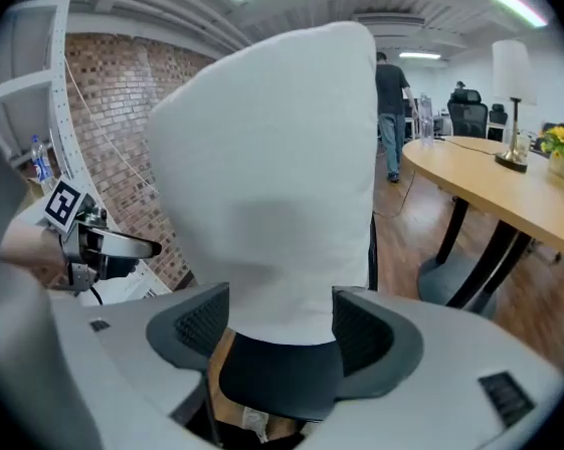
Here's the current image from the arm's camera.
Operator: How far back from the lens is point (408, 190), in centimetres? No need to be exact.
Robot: approx. 144 cm
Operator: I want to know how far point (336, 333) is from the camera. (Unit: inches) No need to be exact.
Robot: approx. 3 in
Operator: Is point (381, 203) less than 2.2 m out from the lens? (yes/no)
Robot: yes
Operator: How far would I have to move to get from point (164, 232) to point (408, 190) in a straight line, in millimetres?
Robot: approx. 2529 mm
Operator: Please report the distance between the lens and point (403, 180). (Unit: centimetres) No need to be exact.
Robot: approx. 167 cm
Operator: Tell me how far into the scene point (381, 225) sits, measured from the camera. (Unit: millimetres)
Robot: approx. 1148 mm
